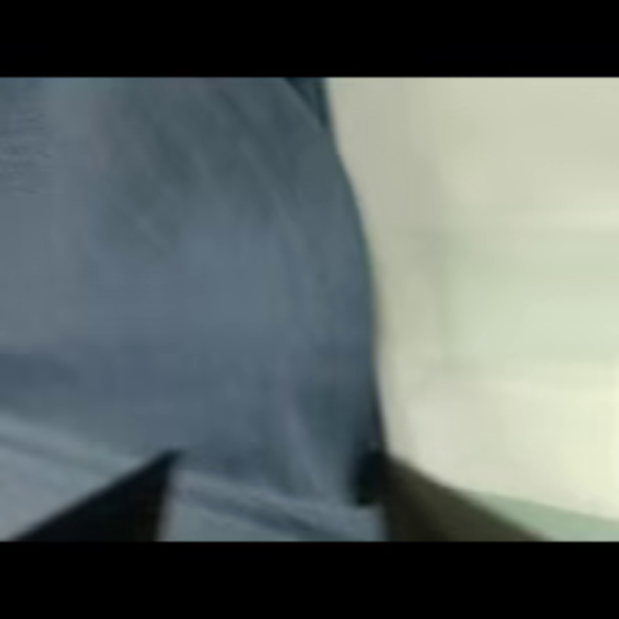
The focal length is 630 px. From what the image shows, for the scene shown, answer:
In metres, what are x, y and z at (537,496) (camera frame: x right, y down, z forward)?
(0.078, 0.044, 0.184)

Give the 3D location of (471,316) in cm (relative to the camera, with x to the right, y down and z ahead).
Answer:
(5.2, -0.7, 16.3)

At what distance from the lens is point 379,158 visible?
15.2 cm

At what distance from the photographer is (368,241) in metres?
0.165

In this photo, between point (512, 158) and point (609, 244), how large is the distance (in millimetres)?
28

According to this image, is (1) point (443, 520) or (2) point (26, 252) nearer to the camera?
(1) point (443, 520)

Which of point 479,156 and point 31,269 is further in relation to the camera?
point 31,269

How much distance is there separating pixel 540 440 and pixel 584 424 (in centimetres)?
1.3

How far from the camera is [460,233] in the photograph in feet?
0.500

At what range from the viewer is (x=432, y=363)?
17.7cm

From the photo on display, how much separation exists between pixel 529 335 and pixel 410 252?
3.6 cm

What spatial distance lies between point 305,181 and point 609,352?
0.279 ft

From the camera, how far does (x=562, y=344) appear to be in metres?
0.155

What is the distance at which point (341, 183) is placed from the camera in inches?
6.27

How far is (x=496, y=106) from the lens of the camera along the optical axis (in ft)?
0.445

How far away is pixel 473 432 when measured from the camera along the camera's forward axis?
18.2 centimetres

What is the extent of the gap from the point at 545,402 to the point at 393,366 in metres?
0.041

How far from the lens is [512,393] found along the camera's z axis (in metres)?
0.170

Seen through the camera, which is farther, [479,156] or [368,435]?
[368,435]

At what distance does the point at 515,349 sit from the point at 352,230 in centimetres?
5.2

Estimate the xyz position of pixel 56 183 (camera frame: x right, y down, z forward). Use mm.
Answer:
(-69, -52, 208)
